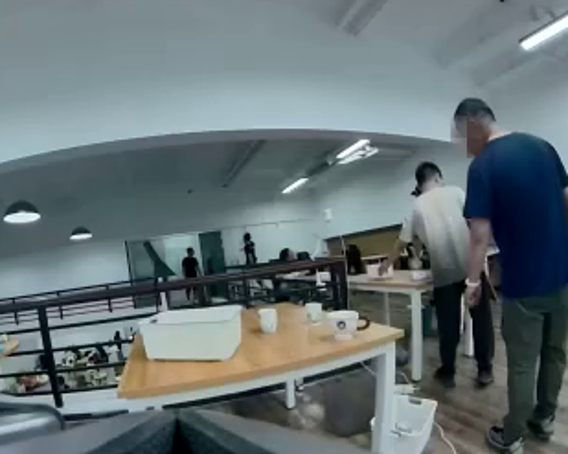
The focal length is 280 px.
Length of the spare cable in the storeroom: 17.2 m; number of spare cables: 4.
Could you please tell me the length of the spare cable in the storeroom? The spare cable in the storeroom is 17.2 m long.
Given the basket seen at (195,335) and the surface at (300,114), return the one closer to the camera. basket seen at (195,335)
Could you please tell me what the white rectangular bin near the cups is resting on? The white rectangular bin is on the wooden-topped table.
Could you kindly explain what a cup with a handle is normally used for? A cup with a handle is normally used for drinking beverages.
From where this photo was taken, how far away is the surface at (304,392) in m? 2.01
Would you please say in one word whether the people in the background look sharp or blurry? Blurry
The surface at (324,61) is how far from the camera in m? 2.86
